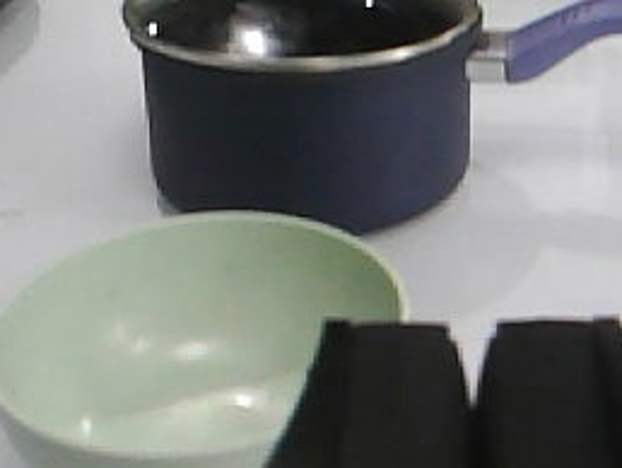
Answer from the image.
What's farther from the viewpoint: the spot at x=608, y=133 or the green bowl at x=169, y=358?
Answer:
spot at x=608, y=133
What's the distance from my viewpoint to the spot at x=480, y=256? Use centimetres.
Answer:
54.2
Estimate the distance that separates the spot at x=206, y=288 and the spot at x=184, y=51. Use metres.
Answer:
0.113
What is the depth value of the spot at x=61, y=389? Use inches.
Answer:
17.9
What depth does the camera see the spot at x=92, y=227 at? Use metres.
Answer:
0.582
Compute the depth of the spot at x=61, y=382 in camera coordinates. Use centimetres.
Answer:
45.6
